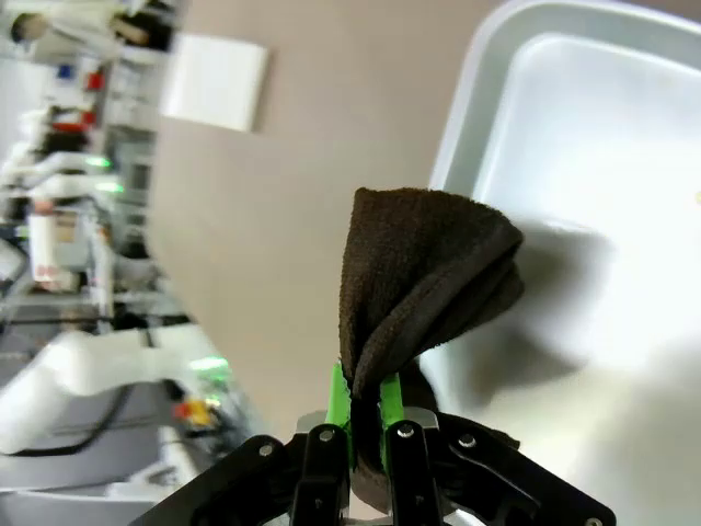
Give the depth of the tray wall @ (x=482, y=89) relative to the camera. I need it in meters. 0.215 m
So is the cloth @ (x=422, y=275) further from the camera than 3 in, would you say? Yes
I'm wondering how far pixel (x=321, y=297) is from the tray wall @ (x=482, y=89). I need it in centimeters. 23.2 cm
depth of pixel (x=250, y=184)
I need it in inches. 18.4 in
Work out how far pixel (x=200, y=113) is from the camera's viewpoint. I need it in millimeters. 445 mm
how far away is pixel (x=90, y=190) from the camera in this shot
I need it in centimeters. 181.1 cm
